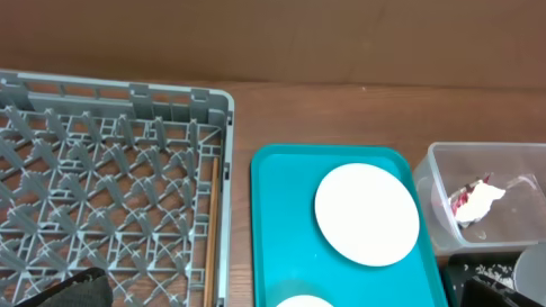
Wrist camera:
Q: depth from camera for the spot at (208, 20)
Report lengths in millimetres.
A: 614 mm
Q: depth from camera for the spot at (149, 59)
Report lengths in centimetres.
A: 68 cm
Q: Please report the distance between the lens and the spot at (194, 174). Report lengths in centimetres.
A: 61 cm
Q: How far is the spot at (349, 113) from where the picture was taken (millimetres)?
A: 753 mm
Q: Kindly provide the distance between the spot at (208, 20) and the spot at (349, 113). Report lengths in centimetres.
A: 33 cm
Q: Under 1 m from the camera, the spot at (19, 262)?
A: Yes
